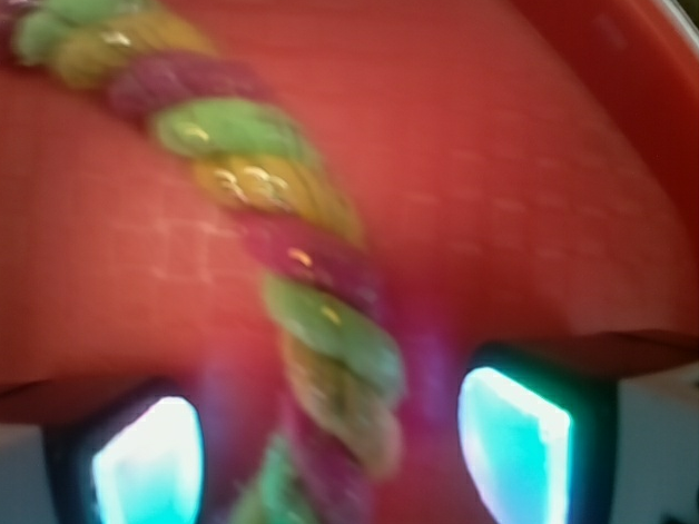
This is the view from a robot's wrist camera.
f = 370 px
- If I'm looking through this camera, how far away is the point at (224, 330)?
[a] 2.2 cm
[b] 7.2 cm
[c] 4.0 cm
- [b]
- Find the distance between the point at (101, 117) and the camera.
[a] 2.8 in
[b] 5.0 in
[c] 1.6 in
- [a]
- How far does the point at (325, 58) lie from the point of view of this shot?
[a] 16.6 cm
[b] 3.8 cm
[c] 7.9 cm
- [c]
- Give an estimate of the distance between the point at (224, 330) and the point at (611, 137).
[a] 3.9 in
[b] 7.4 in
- [a]
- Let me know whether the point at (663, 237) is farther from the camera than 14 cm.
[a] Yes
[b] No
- [b]
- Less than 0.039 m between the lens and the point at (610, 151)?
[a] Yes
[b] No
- [b]
